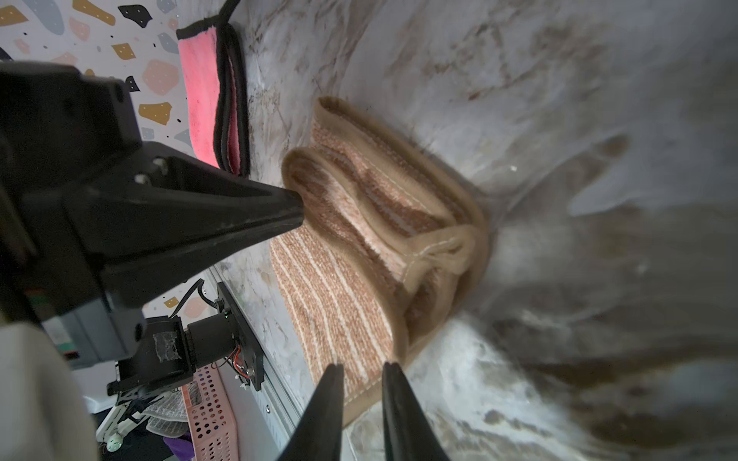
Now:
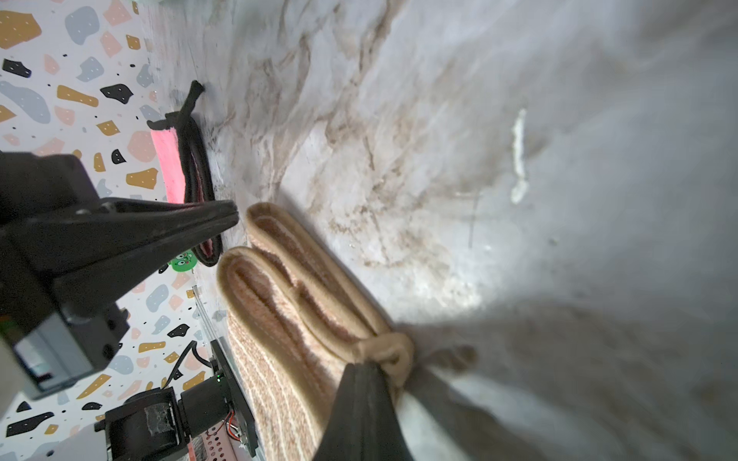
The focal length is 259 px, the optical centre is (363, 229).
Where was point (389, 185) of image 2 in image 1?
out of view
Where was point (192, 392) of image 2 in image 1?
[199, 325]
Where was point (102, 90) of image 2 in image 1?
[119, 8]
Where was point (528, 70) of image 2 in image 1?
out of view
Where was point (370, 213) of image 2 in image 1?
[492, 28]
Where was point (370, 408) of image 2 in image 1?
on the gripper
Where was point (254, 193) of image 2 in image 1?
[310, 79]
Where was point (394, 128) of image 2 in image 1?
out of view
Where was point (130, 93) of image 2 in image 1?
[149, 17]
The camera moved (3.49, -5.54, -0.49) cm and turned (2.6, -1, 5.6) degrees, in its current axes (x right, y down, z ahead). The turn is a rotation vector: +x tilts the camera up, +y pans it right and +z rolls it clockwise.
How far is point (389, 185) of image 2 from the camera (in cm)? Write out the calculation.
In image 1: out of view, so can't triangulate
Estimated depth ≈ 8.2 cm
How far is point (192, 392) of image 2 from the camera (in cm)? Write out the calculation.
In image 1: (199, 325)
Lens distortion: small, but non-square pixels can throw off triangulation
Estimated depth ≈ 38.3 cm
